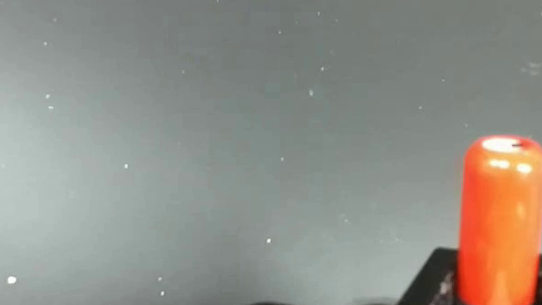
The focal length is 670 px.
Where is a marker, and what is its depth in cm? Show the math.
Pixel: (503, 236)
Edges: (456, 279), (536, 285)
Span in pixels = √((536 - 456)² + (285 - 279)²) = 80 px
Real span ≈ 1.7 cm
Distance from the camera = focal length × real span / span in pixels = 670 × 1.7 / 80 = 14.2 cm
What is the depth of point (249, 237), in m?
0.286
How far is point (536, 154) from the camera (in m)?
0.142
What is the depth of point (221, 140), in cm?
28.8
